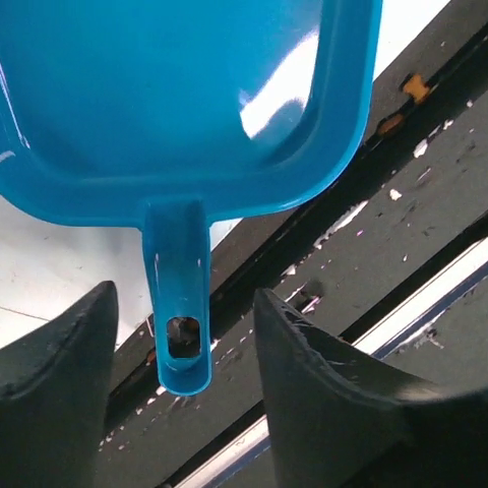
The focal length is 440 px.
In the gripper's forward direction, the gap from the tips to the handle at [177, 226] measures 13mm.
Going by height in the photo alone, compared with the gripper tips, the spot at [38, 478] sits lower.
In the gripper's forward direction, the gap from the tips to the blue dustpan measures 43mm.
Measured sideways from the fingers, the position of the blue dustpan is 7mm left.
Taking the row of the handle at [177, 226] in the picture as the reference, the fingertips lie below it.
